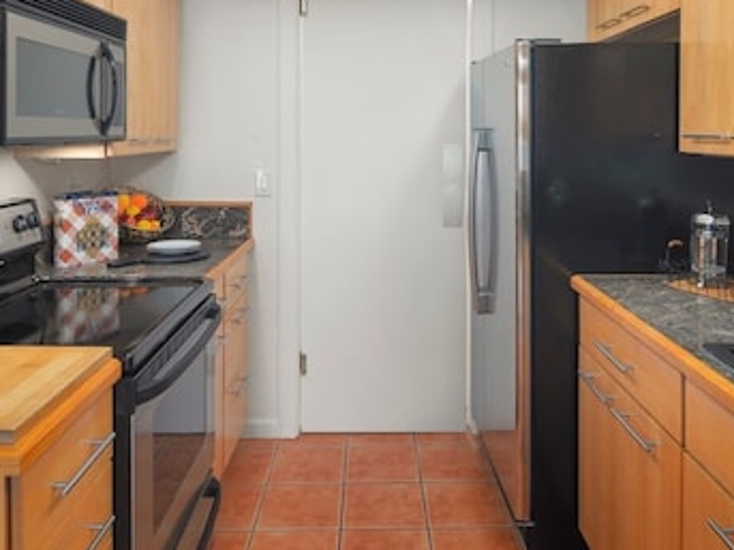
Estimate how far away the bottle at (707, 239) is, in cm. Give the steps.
Opposite edges: (711, 202), (707, 287)
Real span ≈ 26.8 cm
Span in the image = √((711 − 707)² + (287 − 202)²) = 85 px
Focal length ≈ 770 px
Distance from the camera = focal length × real span ÷ span in the image = 770 × 26.8 ÷ 85 = 242.8 cm
